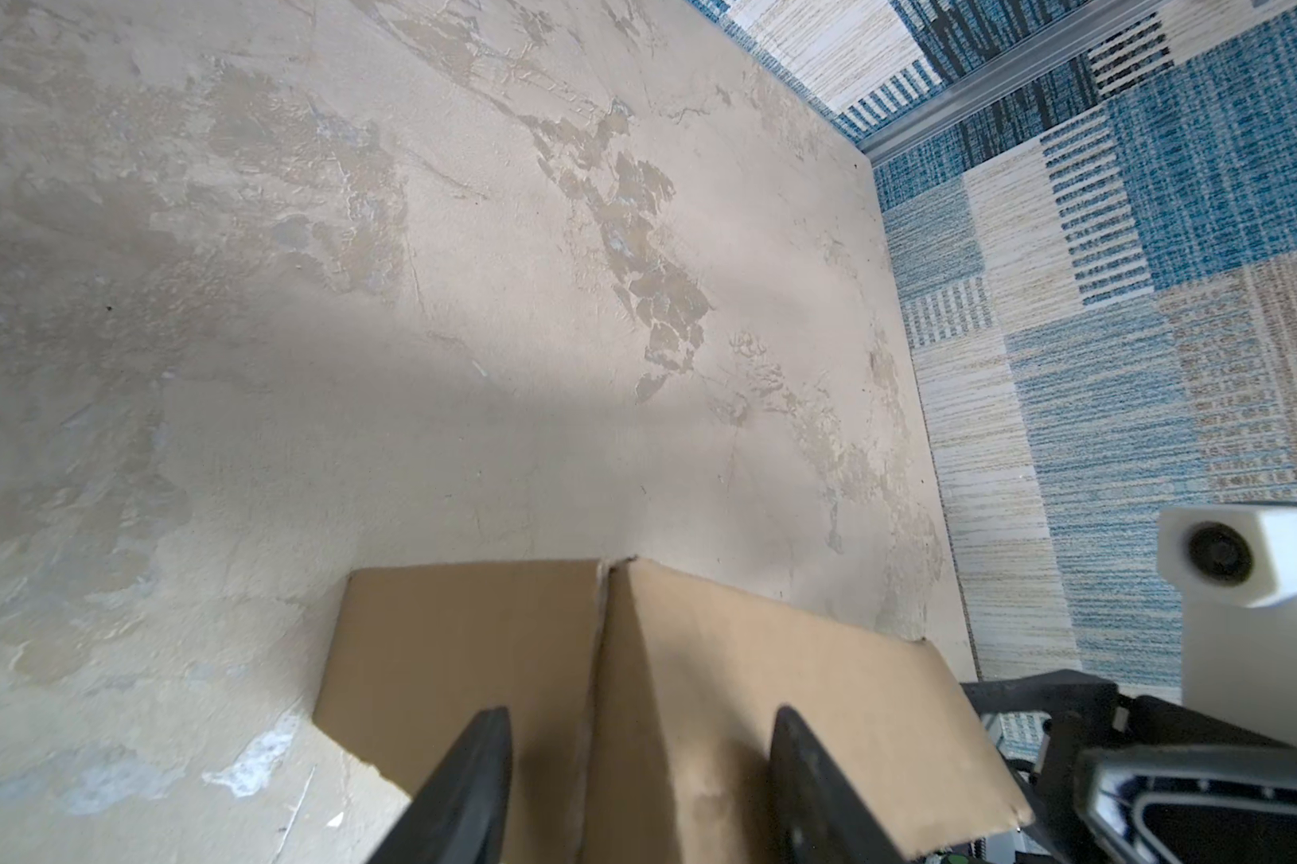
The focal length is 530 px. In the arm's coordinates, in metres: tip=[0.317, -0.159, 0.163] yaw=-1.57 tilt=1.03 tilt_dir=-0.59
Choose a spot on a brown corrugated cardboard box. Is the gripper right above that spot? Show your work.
Brown corrugated cardboard box: pixel (641, 666)
Spot straight below the gripper: (630, 741)
Gap right in the picture ~ -0.004 m
Gap up in the picture ~ 0.013 m
Picture right, in the arm's axes = (cos(yaw), sin(yaw)) = (cos(-1.57), sin(-1.57)) = (0.001, -1.000)
Picture up, in the arm's axes = (-sin(yaw), cos(yaw)) = (1.000, 0.001)
Move = gap right * picture right + gap up * picture up = -0.004 * (0.001, -1.000) + 0.013 * (1.000, 0.001) = (0.013, 0.004) m
New position = tip + move = (0.317, -0.159) + (0.013, 0.004) = (0.330, -0.155) m
Length of the move = sqrt(0.013**2 + 0.004**2) = 0.014 m
Lined up (within 0.02 m)? 0.014 < 0.02, so yes
